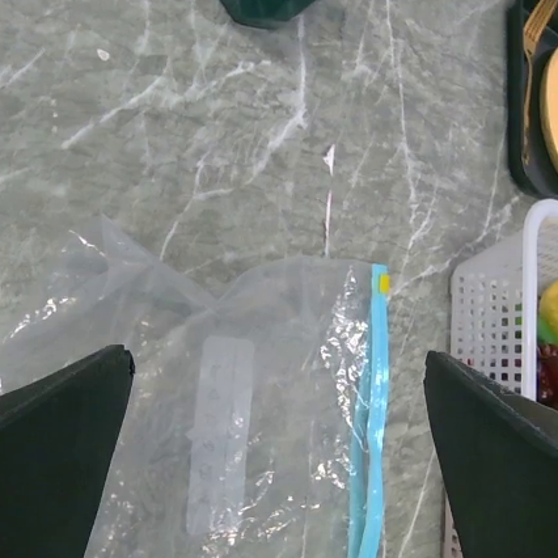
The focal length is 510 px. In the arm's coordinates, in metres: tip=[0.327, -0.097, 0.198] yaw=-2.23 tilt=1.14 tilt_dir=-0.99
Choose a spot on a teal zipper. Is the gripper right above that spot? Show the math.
Teal zipper: pixel (372, 394)
Going straight down, the gripper lands at: (107, 366)
Gap right in the picture ≈ 0.201 m
Gap up in the picture ≈ -0.018 m
Picture right, in the arm's axes = (cos(yaw), sin(yaw)) = (cos(-2.23), sin(-2.23)) = (-0.612, -0.790)
Picture up, in the arm's axes = (-sin(yaw), cos(yaw)) = (0.790, -0.612)
Move = gap right * picture right + gap up * picture up = 0.201 * (-0.612, -0.790) + (-0.018) * (0.790, -0.612) = (-0.137, -0.148) m
Target = tip + move = (0.327, -0.097) + (-0.137, -0.148) = (0.190, -0.245) m
Distance to move = sqrt((-0.137)^2 + (-0.148)^2) = 0.202 m
Lined up (within 0.02 m)? 0.202 >= 0.02, so no
